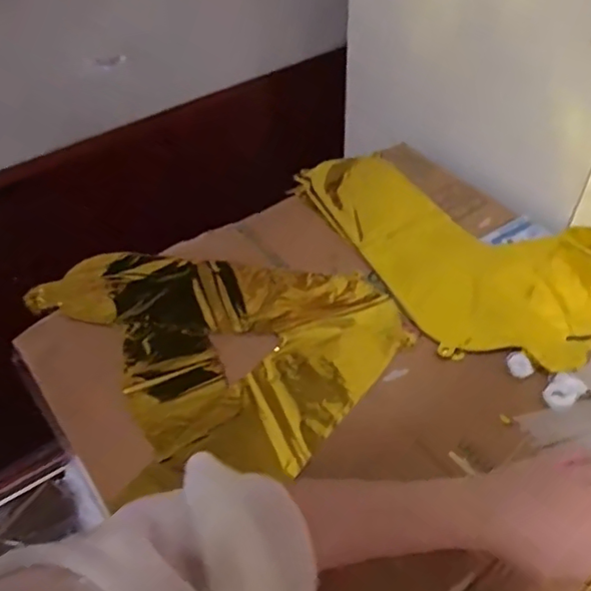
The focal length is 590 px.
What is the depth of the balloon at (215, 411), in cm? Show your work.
Endpoints: (29, 310), (402, 312)
Physical span ≈ 39.5 cm
Span in pixels = √((402 - 29)² + (312 - 310)²) = 373 px
Depth = focal length × physical span / span in pixels = 590 × 39.5 / 373 = 62.5 cm
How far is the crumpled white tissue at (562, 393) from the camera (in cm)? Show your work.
Endpoints: (547, 405), (578, 377)
Physical span ≈ 3.8 cm
Span in pixels = √((578 - 547)² + (405 - 377)²) = 42 px
Depth = focal length × physical span / span in pixels = 590 × 3.8 / 42 = 53.4 cm
